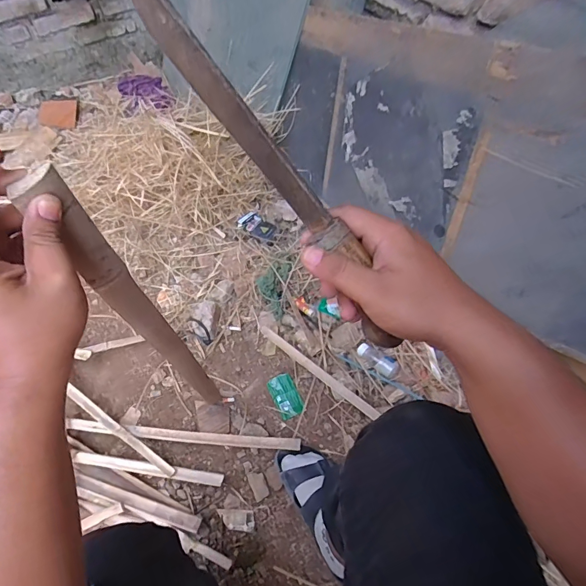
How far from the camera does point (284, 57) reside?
1183 millimetres

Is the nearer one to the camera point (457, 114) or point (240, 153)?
point (457, 114)

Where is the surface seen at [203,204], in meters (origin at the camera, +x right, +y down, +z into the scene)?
(-0.251, -0.242, 1.128)

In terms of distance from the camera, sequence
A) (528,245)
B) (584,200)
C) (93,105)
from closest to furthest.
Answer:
1. (584,200)
2. (528,245)
3. (93,105)

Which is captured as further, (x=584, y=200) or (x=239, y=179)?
(x=239, y=179)

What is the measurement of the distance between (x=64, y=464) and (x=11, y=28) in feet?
5.960

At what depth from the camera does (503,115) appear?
0.665 metres

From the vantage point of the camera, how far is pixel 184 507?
0.747 meters

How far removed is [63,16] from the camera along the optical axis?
1.510 meters

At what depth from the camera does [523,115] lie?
644 millimetres

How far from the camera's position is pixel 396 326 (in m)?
0.289

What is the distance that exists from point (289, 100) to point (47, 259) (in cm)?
110.1

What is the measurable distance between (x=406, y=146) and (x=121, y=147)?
2.562ft

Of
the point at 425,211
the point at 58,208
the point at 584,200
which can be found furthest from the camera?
the point at 425,211

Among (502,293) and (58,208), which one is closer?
(58,208)

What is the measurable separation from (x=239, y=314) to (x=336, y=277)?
76.5 centimetres

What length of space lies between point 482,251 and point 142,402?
0.780m

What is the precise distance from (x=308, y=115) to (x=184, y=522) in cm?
103.9

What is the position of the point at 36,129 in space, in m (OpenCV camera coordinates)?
(-0.904, -0.570, 1.405)

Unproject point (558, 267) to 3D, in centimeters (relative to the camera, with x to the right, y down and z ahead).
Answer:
(43.0, -3.8, 69.8)

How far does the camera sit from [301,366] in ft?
3.067

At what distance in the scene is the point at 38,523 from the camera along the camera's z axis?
214 millimetres

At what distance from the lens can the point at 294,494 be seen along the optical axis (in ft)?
2.462
